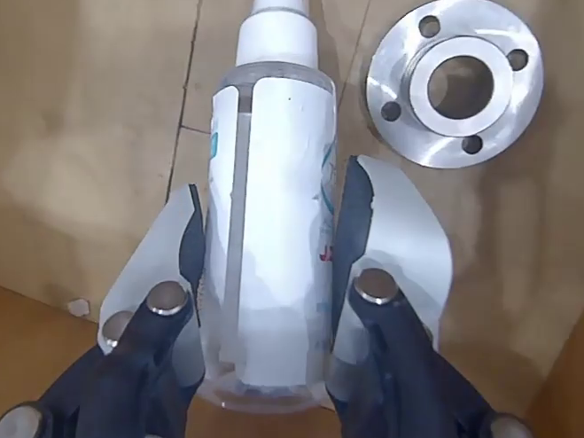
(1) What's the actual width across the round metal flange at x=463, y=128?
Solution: 5.6 cm
